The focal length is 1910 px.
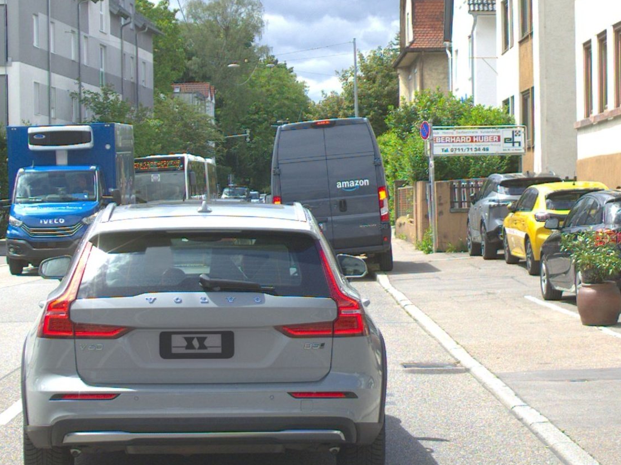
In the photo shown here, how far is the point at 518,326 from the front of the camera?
21.0 metres

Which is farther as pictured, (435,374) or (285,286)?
(435,374)

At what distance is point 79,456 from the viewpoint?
30.1 feet

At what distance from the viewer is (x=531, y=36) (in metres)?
52.5

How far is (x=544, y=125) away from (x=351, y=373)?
3872 centimetres

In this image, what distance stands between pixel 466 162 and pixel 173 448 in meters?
39.9

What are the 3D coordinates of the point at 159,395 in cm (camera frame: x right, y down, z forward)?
(-70, 76, 892)

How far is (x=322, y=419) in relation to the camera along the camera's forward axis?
29.2ft

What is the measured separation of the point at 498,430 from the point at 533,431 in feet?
0.73

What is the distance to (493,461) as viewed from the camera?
10.9 meters

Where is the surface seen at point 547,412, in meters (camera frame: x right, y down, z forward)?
(1.63, 1.23, 13.14)

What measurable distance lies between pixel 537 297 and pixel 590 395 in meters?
12.1

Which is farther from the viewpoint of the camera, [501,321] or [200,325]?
[501,321]

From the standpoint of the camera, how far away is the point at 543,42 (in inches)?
1951

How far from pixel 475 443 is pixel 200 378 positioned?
3.39m

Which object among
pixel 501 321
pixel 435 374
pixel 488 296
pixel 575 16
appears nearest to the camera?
pixel 435 374

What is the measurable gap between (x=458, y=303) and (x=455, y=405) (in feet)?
38.5

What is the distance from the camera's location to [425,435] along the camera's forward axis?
40.1ft

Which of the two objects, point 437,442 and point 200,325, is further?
point 437,442

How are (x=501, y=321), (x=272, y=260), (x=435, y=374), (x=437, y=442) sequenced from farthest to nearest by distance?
(x=501, y=321)
(x=435, y=374)
(x=437, y=442)
(x=272, y=260)

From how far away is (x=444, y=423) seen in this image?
12.9 meters

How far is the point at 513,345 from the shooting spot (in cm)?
1892

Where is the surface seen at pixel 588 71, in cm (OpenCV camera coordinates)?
(679, -391, 4665)
